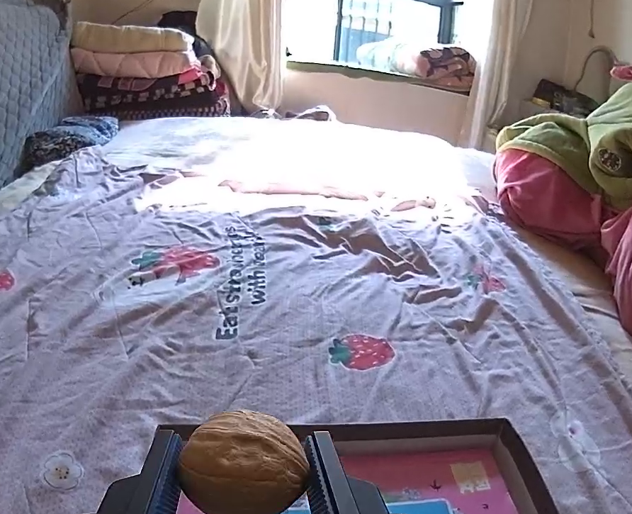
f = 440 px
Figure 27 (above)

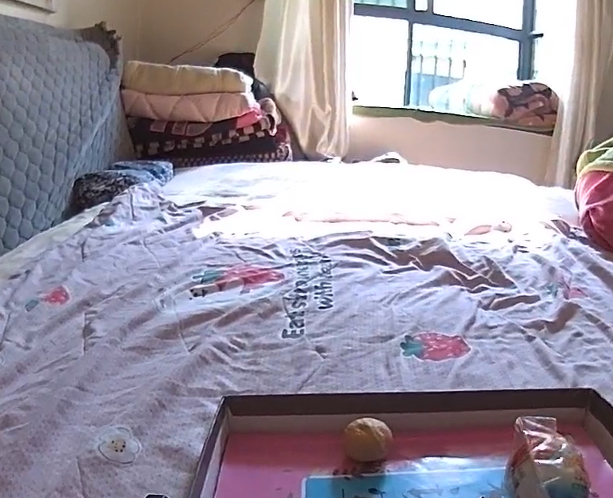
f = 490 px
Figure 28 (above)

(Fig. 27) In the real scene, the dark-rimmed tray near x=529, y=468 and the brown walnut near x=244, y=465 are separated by 31.2 centimeters, point to point.
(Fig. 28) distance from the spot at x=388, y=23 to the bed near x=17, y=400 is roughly 353.5 centimeters
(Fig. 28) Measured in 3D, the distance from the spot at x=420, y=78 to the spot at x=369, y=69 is 39.2 centimeters.
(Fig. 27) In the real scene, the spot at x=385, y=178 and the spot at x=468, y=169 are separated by 40.8 centimeters, point to point.
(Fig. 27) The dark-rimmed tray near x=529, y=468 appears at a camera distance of 30.2 centimeters.
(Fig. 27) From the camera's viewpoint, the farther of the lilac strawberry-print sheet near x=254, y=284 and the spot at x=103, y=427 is the lilac strawberry-print sheet near x=254, y=284.
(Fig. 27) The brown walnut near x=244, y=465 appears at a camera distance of 9.3 centimeters.
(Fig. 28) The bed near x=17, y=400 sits 37.0 centimeters from the camera.
